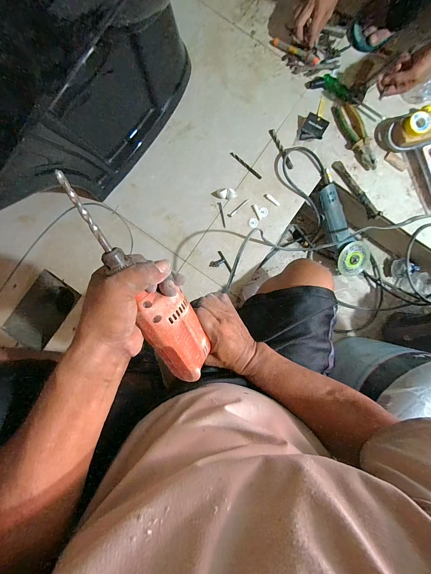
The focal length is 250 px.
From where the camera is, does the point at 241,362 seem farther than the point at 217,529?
Yes

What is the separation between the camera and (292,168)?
662mm

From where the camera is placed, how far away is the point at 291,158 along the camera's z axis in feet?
2.15

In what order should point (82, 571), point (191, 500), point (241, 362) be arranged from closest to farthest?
1. point (82, 571)
2. point (191, 500)
3. point (241, 362)

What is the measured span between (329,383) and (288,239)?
20.27 inches

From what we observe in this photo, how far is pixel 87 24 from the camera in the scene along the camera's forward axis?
0.42 metres

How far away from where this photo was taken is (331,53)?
65.9 cm

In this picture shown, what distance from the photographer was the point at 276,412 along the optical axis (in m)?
0.34

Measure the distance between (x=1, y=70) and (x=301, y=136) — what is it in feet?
2.03

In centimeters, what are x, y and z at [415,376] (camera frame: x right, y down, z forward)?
(32.2, 14.4, 39.4)

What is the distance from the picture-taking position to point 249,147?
0.66 meters

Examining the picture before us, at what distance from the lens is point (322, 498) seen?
18.2 centimetres

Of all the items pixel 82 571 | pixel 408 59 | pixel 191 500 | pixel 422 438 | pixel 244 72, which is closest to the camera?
pixel 82 571

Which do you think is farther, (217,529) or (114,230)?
(114,230)

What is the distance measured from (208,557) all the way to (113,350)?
0.17 meters

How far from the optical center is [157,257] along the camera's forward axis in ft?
2.12

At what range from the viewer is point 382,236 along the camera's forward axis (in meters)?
0.77

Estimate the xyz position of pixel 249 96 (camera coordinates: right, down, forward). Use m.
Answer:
(0.091, -0.509, 0.653)

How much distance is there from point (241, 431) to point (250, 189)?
0.57 m

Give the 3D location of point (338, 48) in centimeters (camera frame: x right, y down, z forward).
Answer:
(33.1, -64.1, 65.9)

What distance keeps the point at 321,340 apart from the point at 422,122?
1.960 ft

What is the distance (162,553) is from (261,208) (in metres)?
0.65
